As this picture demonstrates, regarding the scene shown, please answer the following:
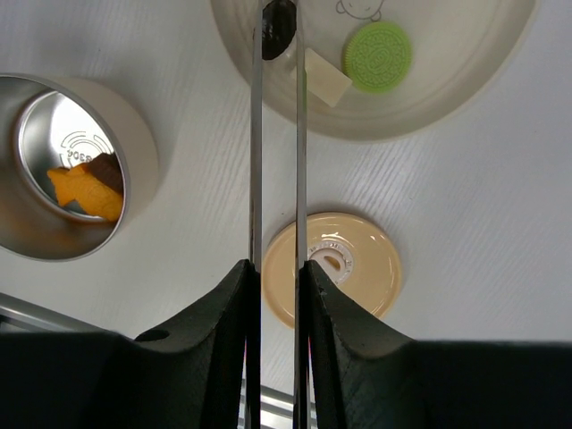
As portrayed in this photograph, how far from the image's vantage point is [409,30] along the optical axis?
0.227 m

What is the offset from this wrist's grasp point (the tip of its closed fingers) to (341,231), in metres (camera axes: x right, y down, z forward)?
(0.047, -0.009, 0.124)

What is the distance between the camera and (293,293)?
29.5 cm

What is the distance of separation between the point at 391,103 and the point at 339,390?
8.67 inches

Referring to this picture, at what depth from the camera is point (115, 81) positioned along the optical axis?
0.246 meters

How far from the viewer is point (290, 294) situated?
296mm

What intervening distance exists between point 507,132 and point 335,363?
0.844 ft

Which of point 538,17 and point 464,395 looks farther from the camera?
point 538,17

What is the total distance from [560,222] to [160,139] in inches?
12.59

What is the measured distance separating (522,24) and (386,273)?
0.623 ft

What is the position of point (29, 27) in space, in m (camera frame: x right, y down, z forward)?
(-0.173, -0.128, 0.234)

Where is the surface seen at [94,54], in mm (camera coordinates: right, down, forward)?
(-132, -113, 239)

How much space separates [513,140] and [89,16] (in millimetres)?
309

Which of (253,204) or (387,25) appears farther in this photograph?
(253,204)

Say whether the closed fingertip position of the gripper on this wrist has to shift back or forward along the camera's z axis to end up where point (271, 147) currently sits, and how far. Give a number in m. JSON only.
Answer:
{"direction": "forward", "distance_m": 0.111}

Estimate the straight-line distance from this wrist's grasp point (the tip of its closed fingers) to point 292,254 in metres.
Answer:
0.134

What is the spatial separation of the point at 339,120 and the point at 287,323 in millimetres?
174

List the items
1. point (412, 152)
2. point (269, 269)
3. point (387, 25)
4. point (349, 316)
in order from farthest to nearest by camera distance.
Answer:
1. point (269, 269)
2. point (412, 152)
3. point (387, 25)
4. point (349, 316)

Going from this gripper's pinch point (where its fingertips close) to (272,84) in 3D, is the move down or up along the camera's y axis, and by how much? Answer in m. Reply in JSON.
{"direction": "up", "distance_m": 0.109}

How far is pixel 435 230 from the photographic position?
0.923 ft

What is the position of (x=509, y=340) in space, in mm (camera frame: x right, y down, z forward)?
(207, 113, 319)

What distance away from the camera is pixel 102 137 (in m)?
0.253

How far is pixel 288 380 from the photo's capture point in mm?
341

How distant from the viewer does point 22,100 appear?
0.766 feet

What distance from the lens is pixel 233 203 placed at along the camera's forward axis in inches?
10.89

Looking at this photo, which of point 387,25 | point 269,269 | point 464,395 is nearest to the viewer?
point 464,395

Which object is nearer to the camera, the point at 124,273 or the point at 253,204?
the point at 253,204
